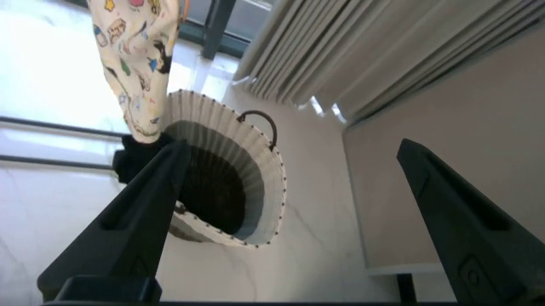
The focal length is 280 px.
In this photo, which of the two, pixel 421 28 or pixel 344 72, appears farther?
pixel 344 72

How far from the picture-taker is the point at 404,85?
1384 mm

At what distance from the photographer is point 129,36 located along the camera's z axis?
459 mm

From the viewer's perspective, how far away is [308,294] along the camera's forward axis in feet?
4.001

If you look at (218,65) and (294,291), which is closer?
(294,291)

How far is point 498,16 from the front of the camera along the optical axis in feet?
3.457

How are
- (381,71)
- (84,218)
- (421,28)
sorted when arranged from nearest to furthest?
(84,218) → (421,28) → (381,71)

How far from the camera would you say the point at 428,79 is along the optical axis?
4.343 ft

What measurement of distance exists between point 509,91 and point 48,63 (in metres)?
1.810

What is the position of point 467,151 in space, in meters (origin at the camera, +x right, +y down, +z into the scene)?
(0.803, -0.001, 1.127)

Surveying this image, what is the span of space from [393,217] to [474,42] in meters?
0.842

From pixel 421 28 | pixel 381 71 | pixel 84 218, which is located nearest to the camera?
pixel 84 218

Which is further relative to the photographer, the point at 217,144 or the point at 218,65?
the point at 218,65

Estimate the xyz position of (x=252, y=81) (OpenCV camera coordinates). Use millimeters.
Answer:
(-100, -368, 1433)

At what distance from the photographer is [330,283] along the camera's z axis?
1.285 metres

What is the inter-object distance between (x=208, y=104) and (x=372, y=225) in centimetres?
104.3

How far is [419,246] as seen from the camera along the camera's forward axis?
1.198m

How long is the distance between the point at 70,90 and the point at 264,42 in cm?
82.4

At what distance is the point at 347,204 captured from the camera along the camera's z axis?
1.504m

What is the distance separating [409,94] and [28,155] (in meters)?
1.624

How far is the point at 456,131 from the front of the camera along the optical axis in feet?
3.841

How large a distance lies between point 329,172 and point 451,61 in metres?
0.773

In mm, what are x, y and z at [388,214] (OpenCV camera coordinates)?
(572, 306, 1347)
